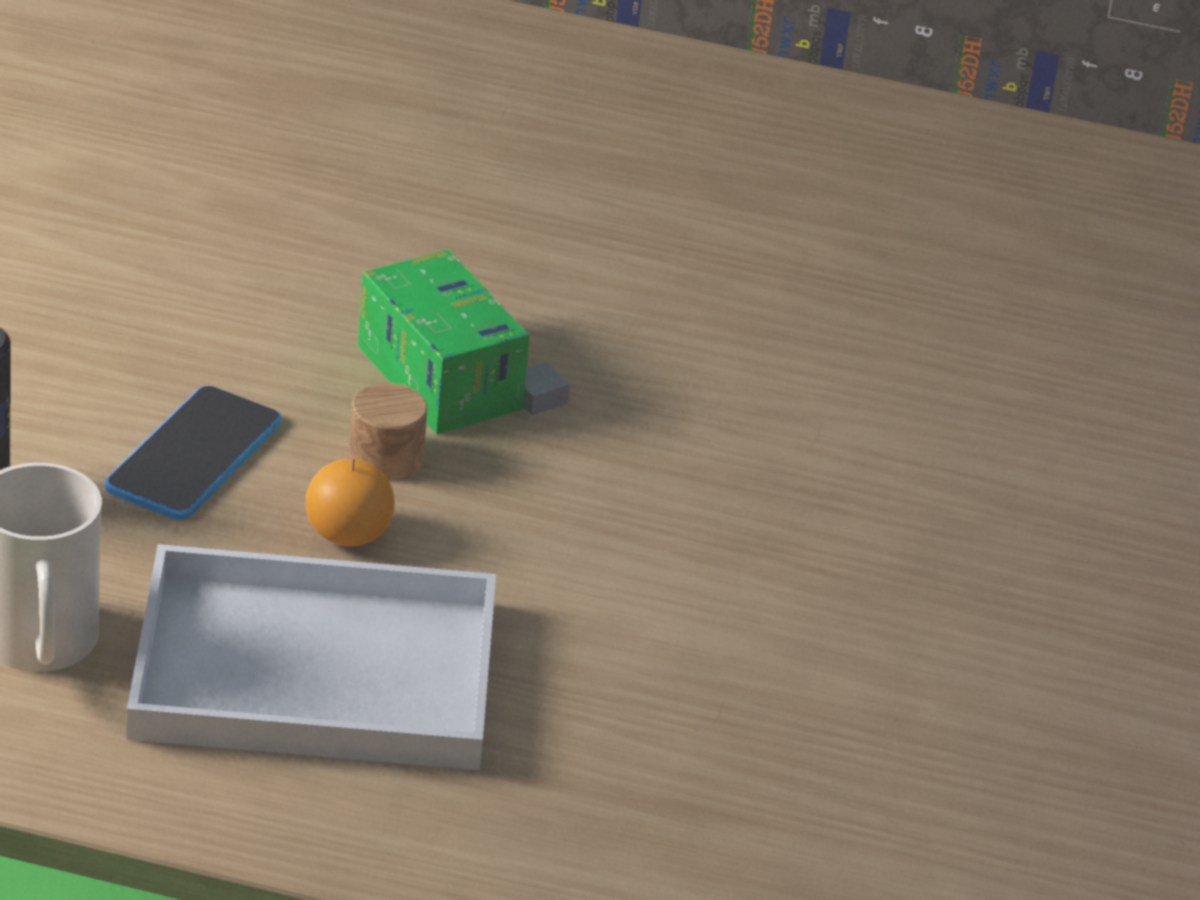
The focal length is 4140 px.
the block at 544,389 camera depth - 3.00 m.
the tray at 313,657 depth from viewpoint - 2.76 m.
measured depth of the point at 78,884 - 3.78 m.
the phone at 193,452 depth value - 2.92 m.
the box at 443,339 camera distance - 2.95 m.
